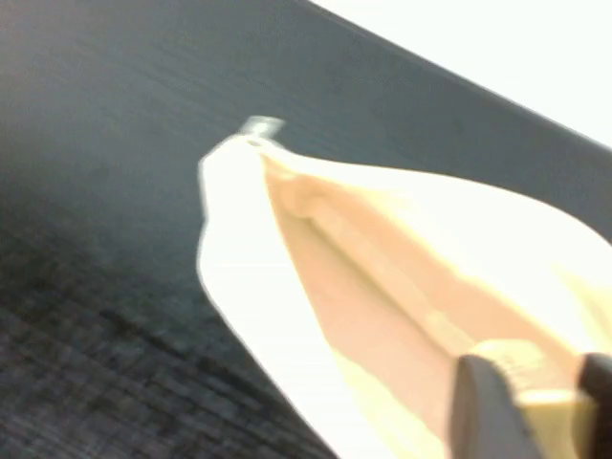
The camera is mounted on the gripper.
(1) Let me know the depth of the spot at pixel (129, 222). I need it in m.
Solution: around 0.230 m
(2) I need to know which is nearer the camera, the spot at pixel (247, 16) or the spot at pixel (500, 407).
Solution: the spot at pixel (500, 407)
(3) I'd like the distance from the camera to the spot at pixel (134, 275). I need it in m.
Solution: around 0.226 m
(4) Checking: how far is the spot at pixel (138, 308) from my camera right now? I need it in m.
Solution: around 0.223 m
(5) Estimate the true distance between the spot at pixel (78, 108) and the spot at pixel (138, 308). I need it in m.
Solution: around 0.090 m
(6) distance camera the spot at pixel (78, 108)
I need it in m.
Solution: around 0.244 m
